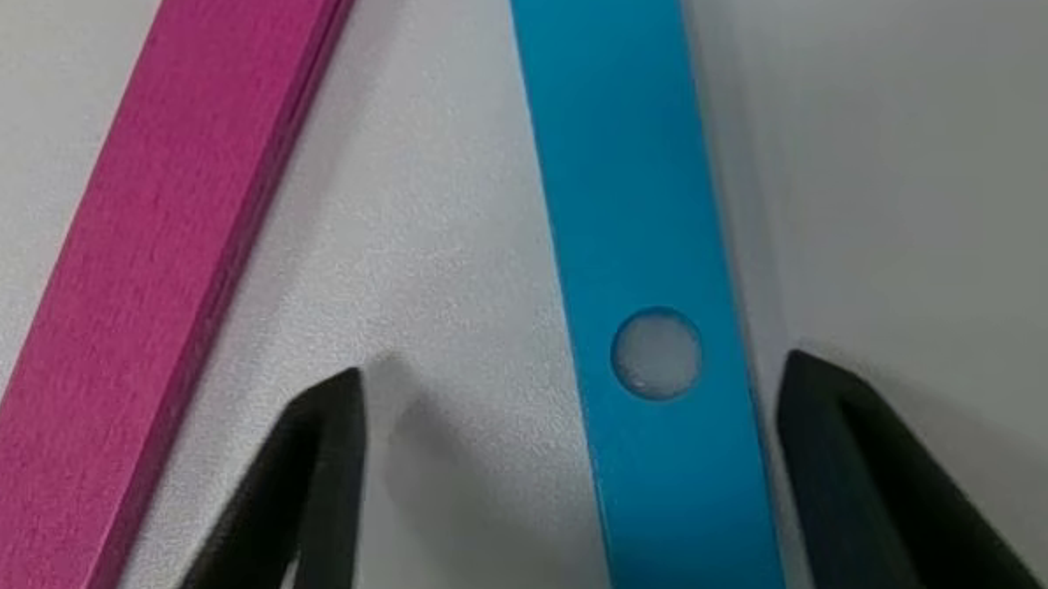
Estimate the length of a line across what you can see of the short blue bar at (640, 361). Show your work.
Physical size ≈ 1.9 cm
Endpoints: (575, 373), (746, 344)
Size in the image = √((746 − 575)² + (373 − 344)²) = 173 px
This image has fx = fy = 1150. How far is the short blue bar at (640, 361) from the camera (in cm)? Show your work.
Distance = focal length × physical size / size in the image = 1150 × 1.9 / 173 = 12.6 cm
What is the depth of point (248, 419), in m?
0.13
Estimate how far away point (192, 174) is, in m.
0.13
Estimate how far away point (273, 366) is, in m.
0.13
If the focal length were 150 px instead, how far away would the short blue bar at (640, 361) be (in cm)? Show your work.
Distance = focal length × physical size / size in the image = 150 × 1.9 / 173 = 1.6 cm
